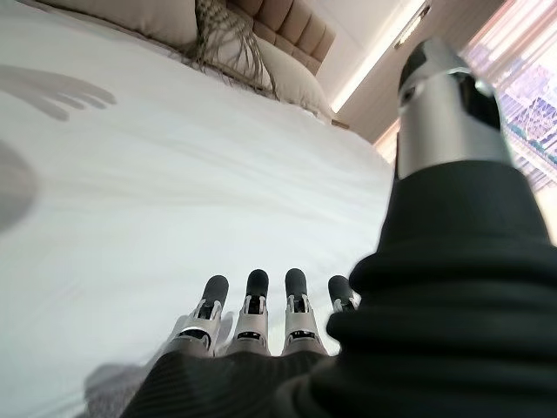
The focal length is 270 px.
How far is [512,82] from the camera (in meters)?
2.279

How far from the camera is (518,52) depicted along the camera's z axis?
2.209 metres

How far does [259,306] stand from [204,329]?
0.033 meters

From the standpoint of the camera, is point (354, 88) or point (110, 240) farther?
point (354, 88)

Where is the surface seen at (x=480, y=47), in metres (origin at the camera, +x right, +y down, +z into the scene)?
(1.773, -1.488, 2.355)

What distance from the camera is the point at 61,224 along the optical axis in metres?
0.237

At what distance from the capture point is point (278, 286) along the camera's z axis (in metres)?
0.312

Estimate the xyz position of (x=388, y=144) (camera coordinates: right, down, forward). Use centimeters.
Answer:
(117.8, -77.1, 289.0)

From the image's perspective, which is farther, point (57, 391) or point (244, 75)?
point (244, 75)

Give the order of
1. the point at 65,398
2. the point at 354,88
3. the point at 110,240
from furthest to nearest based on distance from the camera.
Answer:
1. the point at 354,88
2. the point at 110,240
3. the point at 65,398

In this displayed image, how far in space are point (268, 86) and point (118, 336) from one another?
49.62 inches

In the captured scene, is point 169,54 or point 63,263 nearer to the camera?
point 63,263

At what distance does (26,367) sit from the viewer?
171mm

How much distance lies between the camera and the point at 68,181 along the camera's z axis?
10.50 inches

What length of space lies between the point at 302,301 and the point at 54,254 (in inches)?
8.45

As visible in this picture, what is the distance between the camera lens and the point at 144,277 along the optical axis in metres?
0.239

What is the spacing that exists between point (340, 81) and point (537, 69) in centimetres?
158.3

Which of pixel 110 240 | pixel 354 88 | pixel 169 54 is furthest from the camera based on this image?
pixel 354 88

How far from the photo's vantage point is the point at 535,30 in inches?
82.31

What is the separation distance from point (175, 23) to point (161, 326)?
1.046 metres

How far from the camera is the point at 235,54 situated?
42.34 inches

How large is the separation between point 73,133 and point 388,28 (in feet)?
9.252

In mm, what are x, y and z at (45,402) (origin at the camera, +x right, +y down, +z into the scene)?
(-146, 116, 164)
